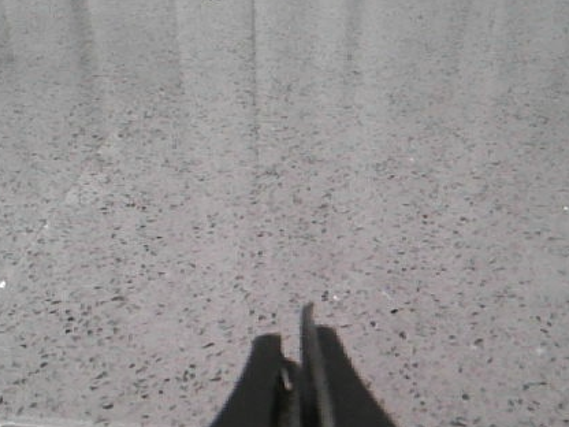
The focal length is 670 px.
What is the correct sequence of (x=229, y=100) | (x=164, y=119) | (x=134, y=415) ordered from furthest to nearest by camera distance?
(x=229, y=100)
(x=164, y=119)
(x=134, y=415)

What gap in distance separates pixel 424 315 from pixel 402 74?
22.2 cm

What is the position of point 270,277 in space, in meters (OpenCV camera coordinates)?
(-0.005, 0.023, 0.242)

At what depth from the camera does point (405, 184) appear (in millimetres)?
299

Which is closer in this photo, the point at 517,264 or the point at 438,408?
the point at 438,408

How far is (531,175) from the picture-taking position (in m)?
0.305

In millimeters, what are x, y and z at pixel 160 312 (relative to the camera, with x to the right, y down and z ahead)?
(-41, 33, 226)

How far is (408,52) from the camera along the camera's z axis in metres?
0.445

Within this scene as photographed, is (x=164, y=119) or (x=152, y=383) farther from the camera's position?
(x=164, y=119)

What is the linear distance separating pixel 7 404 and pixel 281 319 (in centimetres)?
8.5

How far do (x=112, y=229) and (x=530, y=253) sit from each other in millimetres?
161

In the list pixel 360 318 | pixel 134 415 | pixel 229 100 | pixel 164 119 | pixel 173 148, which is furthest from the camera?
pixel 229 100

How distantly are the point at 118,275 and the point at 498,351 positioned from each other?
132 mm

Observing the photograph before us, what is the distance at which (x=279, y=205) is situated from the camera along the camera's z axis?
282mm

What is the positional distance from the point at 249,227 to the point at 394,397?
0.098m

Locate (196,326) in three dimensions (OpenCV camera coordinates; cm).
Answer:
(-2.9, 3.7, 22.0)

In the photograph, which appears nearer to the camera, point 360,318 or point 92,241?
point 360,318

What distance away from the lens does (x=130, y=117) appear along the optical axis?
1.167ft

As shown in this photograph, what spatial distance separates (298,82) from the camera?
1.309ft

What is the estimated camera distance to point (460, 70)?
41.9 centimetres

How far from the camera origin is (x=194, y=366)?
0.206 m

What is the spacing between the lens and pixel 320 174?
1.001 ft
